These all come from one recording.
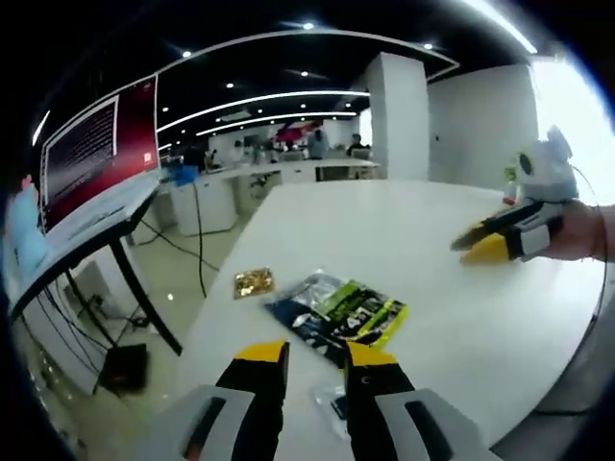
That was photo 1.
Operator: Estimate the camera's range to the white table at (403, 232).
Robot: approx. 44.3 cm
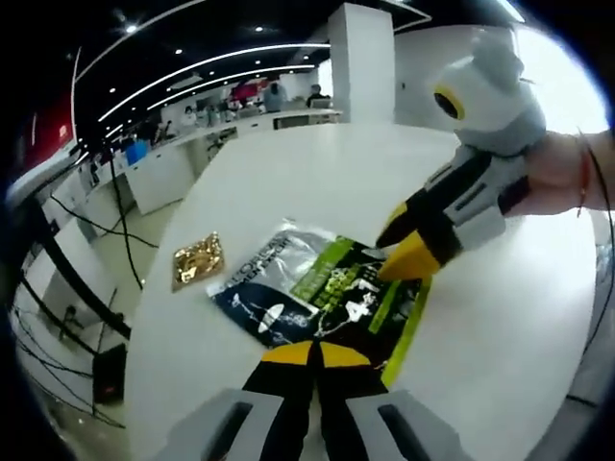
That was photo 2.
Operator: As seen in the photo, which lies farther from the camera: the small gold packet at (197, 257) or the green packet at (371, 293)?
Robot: the small gold packet
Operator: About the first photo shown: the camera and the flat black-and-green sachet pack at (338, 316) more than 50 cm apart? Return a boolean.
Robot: false
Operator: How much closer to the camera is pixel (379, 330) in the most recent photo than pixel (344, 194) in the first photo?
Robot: 66.9 cm
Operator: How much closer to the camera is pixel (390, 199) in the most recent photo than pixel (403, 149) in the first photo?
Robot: 214.1 cm
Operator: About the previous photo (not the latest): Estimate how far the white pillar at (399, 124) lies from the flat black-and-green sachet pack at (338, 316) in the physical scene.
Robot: approx. 288.8 cm
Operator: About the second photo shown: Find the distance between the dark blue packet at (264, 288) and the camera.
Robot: approx. 15.8 cm
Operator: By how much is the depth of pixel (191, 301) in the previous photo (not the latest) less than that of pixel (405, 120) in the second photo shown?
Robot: 129.4 cm
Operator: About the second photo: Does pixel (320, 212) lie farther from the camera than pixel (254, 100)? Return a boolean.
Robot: false
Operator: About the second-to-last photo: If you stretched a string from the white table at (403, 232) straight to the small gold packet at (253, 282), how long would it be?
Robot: approx. 34.2 cm
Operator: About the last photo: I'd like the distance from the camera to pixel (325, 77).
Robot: approx. 336.3 cm
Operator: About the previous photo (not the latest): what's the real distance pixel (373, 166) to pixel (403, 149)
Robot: approx. 59.2 cm
